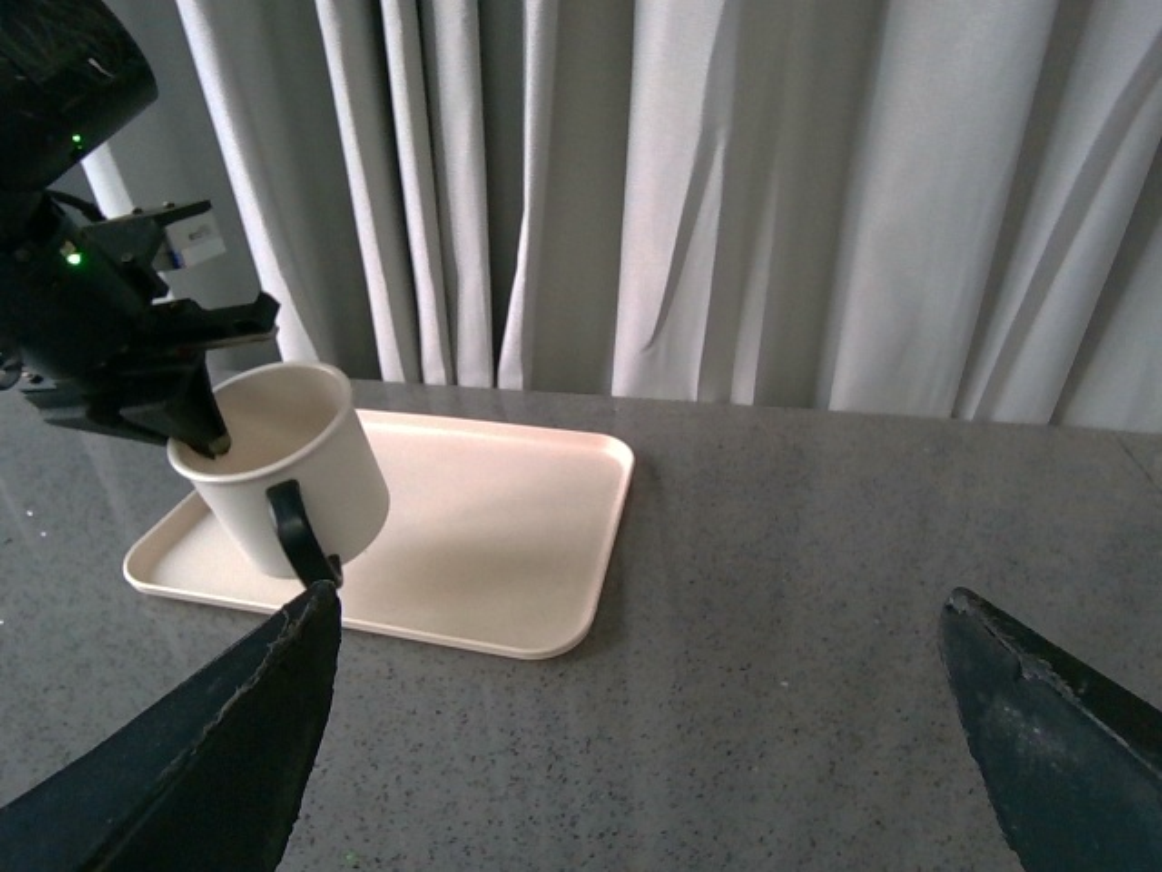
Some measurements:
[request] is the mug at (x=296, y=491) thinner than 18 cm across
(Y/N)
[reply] Y.
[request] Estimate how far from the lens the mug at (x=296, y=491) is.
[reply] ~0.338 m.
